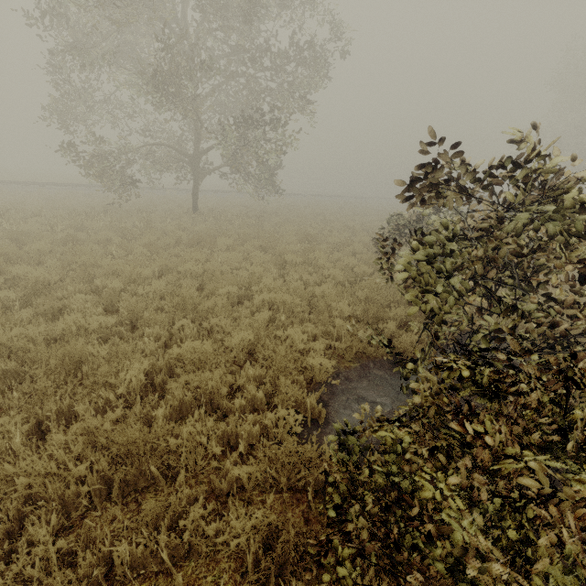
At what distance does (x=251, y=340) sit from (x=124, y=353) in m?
1.97

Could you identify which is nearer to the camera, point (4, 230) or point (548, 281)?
point (548, 281)

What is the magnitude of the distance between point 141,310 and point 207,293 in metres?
1.46

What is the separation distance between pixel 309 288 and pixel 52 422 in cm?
582

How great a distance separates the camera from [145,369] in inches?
171

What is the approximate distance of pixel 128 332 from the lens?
5355mm

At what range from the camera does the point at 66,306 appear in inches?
240

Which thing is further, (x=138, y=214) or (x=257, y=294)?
(x=138, y=214)

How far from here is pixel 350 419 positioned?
4.19 meters

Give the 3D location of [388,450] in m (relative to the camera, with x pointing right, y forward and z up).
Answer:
(0.64, 1.97, -1.06)

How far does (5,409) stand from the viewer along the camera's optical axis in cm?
362

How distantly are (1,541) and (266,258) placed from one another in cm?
896

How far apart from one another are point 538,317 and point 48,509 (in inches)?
220

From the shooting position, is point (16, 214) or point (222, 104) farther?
point (222, 104)

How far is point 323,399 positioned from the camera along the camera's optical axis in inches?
176

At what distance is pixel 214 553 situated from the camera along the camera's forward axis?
2.55 m

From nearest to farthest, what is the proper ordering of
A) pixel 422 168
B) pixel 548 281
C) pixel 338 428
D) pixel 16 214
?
1. pixel 338 428
2. pixel 422 168
3. pixel 548 281
4. pixel 16 214

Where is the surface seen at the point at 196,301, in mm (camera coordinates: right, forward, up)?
(-2170, 6582, -195)

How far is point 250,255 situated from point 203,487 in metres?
8.36

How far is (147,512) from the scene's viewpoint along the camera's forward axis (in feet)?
8.05

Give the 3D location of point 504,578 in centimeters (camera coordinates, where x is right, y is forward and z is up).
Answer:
(87, 121, -118)

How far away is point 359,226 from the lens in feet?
59.8

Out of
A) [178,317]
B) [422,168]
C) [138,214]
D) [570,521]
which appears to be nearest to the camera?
[570,521]
